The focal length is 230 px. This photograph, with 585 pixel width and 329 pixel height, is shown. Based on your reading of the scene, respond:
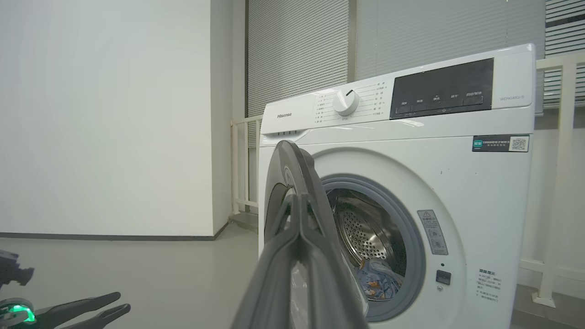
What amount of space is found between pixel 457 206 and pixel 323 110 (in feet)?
0.995

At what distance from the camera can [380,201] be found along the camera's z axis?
0.422 meters

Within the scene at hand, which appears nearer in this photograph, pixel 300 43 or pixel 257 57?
pixel 300 43

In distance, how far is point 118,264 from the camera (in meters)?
1.253

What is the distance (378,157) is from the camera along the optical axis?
0.429 meters

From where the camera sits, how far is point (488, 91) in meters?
0.304

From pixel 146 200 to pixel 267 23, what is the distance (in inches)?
67.05

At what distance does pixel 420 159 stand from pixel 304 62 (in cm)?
138.7

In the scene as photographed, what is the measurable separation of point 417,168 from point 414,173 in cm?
1.5

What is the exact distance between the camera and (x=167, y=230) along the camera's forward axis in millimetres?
1710

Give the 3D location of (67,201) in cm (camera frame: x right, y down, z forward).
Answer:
(-168.1, 27.6, 162.6)

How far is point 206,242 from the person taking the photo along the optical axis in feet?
5.304

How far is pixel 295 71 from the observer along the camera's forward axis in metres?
1.622

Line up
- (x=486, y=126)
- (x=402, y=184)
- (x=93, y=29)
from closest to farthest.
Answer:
(x=486, y=126) → (x=402, y=184) → (x=93, y=29)

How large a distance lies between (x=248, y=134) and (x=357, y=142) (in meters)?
1.642

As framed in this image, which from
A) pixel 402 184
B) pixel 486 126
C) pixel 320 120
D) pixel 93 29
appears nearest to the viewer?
pixel 486 126

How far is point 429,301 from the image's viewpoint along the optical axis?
0.376 metres

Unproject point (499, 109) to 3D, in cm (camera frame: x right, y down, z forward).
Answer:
(28.6, -7.5, 29.4)

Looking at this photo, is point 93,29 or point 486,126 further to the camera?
point 93,29

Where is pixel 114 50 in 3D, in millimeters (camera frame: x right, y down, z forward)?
(-1303, -842, 1601)

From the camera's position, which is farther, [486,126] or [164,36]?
[164,36]

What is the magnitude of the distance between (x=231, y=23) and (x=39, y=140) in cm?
179.4

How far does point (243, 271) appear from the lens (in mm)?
1214
